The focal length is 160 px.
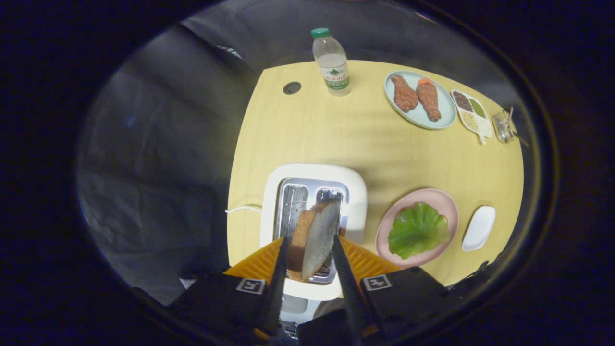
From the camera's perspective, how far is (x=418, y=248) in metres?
0.240

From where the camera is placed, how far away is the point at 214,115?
43.6 cm

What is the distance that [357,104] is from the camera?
327 millimetres

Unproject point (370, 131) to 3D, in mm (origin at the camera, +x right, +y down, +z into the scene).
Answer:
(129, -119, 314)

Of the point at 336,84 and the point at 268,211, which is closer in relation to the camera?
the point at 268,211

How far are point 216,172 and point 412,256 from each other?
27.77 inches

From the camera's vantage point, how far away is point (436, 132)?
10.81 inches

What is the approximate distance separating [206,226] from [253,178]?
446 mm

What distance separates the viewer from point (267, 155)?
1.201 ft

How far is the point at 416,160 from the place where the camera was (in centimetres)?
28.5

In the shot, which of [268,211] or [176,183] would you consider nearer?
[268,211]

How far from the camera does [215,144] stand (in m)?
0.497

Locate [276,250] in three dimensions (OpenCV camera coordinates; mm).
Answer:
(-28, 67, 115)

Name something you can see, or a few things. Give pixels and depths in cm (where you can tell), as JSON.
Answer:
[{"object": "round pink plate", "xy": [444, 202], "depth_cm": 24.5}, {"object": "small white dish", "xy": [479, 227]}, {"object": "pale blue plate", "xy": [447, 103]}, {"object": "green cap", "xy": [321, 32]}, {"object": "pale yellow wooden table", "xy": [336, 134], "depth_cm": 33.1}, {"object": "ruffled green lettuce leaf", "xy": [416, 229], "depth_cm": 25.3}]

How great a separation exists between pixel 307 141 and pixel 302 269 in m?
0.298

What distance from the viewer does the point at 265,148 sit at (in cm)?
37.0

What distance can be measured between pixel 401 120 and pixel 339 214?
0.299 metres

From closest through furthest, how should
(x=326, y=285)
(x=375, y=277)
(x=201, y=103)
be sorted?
(x=375, y=277)
(x=326, y=285)
(x=201, y=103)
